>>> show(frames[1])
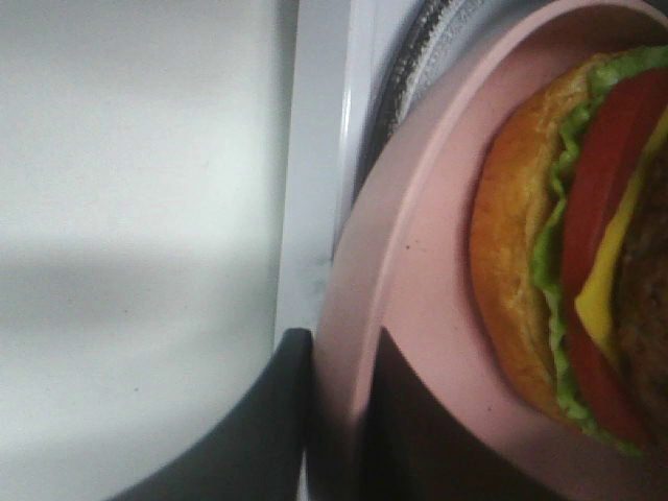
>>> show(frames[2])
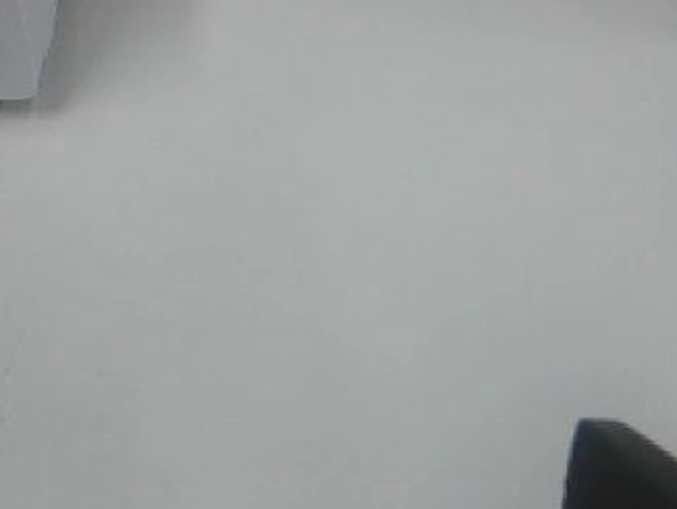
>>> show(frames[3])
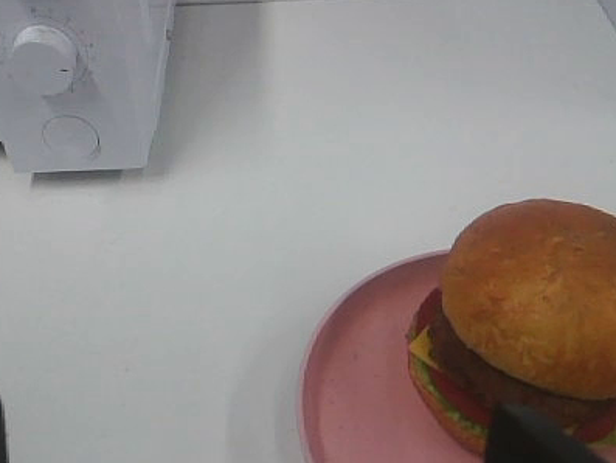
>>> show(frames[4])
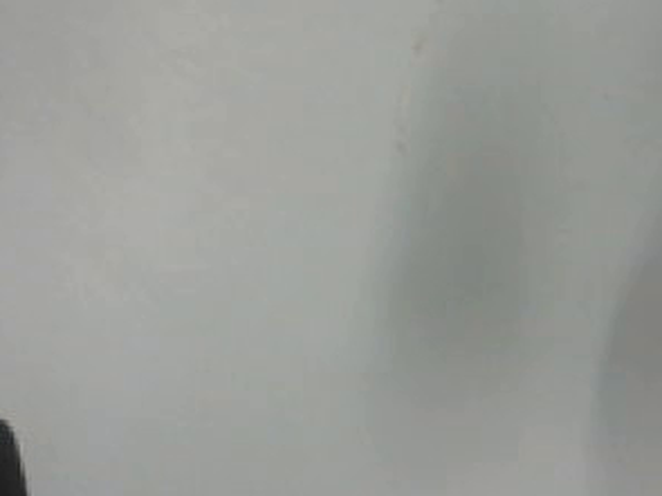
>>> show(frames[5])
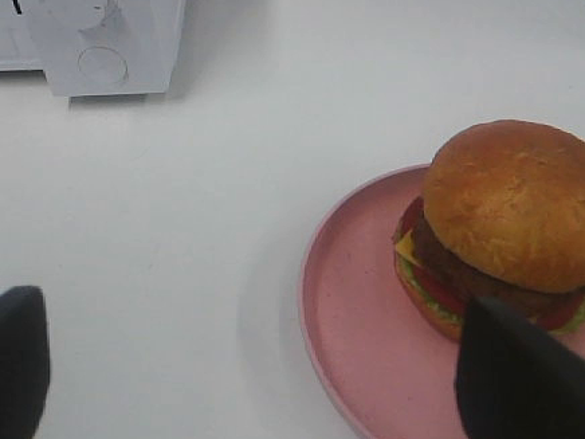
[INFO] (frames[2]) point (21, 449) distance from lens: 15 inches
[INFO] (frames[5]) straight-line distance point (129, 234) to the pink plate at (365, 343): 7 inches
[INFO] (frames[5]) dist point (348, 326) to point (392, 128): 7 inches
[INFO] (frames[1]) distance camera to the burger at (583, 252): 5 inches
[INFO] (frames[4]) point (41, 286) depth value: 10 inches
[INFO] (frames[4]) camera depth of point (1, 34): 10 inches
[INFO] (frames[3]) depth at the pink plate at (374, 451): 15 inches
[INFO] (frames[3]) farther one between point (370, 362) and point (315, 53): point (315, 53)
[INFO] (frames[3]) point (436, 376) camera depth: 14 inches
